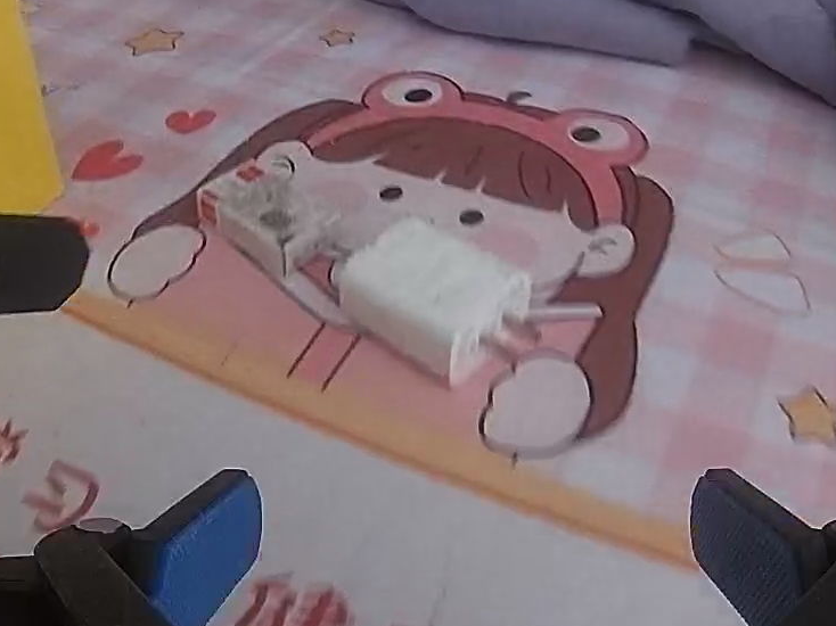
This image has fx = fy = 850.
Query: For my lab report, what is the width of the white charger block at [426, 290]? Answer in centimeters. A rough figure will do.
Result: 5 cm
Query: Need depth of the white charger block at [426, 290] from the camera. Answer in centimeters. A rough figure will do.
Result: Its depth is about 28 cm.
